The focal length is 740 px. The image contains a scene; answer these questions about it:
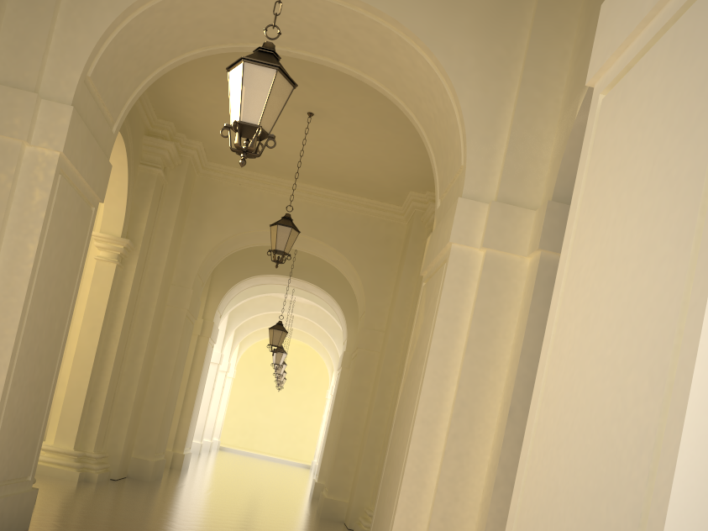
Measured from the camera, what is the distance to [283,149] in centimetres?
1405

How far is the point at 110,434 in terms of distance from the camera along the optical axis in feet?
43.8

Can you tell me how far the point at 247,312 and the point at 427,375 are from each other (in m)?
22.6

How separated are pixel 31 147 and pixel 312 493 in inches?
564

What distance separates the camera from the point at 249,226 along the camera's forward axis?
610 inches

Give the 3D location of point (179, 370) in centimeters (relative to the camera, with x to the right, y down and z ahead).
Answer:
(-373, 222, 1547)

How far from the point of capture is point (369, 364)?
15096 mm

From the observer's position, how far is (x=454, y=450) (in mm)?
6380

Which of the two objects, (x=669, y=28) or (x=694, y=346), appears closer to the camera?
(x=694, y=346)

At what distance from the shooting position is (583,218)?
11.5 ft

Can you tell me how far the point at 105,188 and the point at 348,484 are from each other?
28.4 feet

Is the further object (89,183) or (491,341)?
(89,183)

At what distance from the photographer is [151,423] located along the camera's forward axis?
47.3ft

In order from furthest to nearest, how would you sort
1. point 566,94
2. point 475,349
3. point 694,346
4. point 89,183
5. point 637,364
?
1. point 89,183
2. point 566,94
3. point 475,349
4. point 637,364
5. point 694,346

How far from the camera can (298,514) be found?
14.0m

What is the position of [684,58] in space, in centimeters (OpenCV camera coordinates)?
(119, -73, 288)

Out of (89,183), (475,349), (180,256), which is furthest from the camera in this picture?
(180,256)

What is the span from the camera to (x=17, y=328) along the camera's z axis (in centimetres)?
636

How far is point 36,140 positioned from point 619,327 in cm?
562

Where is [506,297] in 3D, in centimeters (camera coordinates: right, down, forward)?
(137, 30, 673)

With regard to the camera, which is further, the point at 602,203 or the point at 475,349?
the point at 475,349

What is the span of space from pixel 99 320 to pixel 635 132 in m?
11.1

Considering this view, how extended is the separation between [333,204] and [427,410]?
9.57 metres
